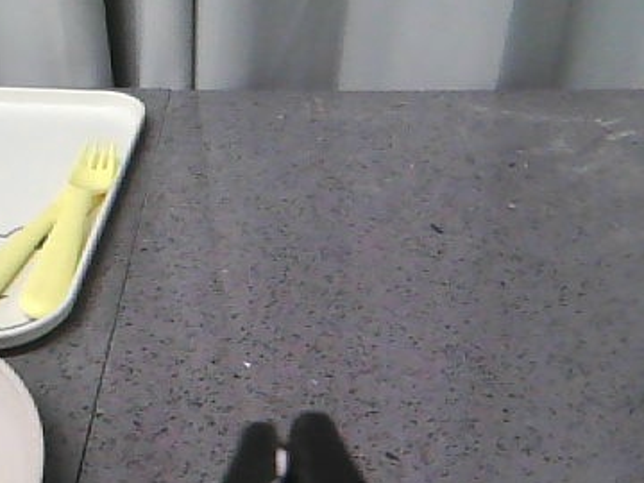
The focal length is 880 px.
**Question:** Estimate depth: the spot at pixel (95, 442).
(A) 35.6 cm
(B) 20.3 cm
**Answer:** (A)

**Question:** Estimate how far from the lens the spot at pixel (401, 408) is.
(A) 26.6 cm
(B) 54.5 cm
(C) 38.1 cm
**Answer:** (C)

**Question:** Would you say the spot at pixel (258, 288) or the spot at pixel (498, 444) is farther from the camera?
(A) the spot at pixel (258, 288)
(B) the spot at pixel (498, 444)
**Answer:** (A)

**Question:** I'd like the distance from the camera to the spot at pixel (383, 127).
(A) 114.0 cm
(B) 60.9 cm
**Answer:** (B)

**Question:** camera to the spot at pixel (466, 401) distance pls
(A) 24.9 cm
(B) 10.3 cm
(C) 16.0 cm
(D) 38.6 cm
**Answer:** (D)

**Question:** Looking at this photo, what's the depth of the spot at pixel (136, 167)?
(A) 54.8 cm
(B) 19.3 cm
(C) 11.5 cm
(D) 32.5 cm
**Answer:** (A)

